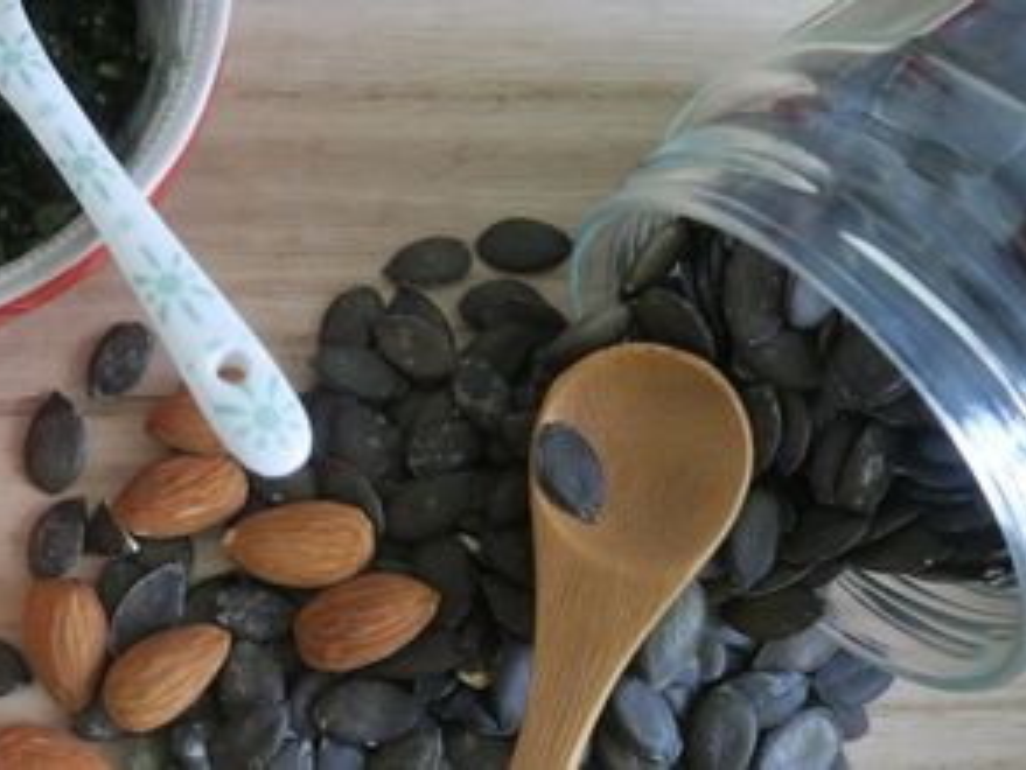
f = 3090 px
How far away does the almond at <302, 544> sit from the point where this was shot? Reply in plain English. -> The depth of the almond at <302, 544> is 45.0 centimetres.
How far would I have to move to get from the almond at <302, 544> to the surface at <246, 586> in a straight line? Reply in plain English. -> The segment joining the almond at <302, 544> and the surface at <246, 586> has a length of 1.3 centimetres.
What's the range from the camera to the surface at <449, 166>? Reply in plain English. -> Relative to the camera, the surface at <449, 166> sits at a depth of 46.6 centimetres.
From the camera, how far is the surface at <246, 586>? Reply in plain English. -> The photo places the surface at <246, 586> at a depth of 45.7 centimetres.
How far from the surface at <936, 257> is the surface at <730, 488>? Reply in plain English. -> As the crow flies, the surface at <730, 488> to the surface at <936, 257> is 4.8 centimetres.
How far does the camera sit from the surface at <936, 257>? Reply in plain English. -> The surface at <936, 257> is at a depth of 41.0 centimetres.
Give me the range from the camera to the surface at <730, 488>. Reply in plain English. -> The z-distance from the camera to the surface at <730, 488> is 43.8 centimetres.
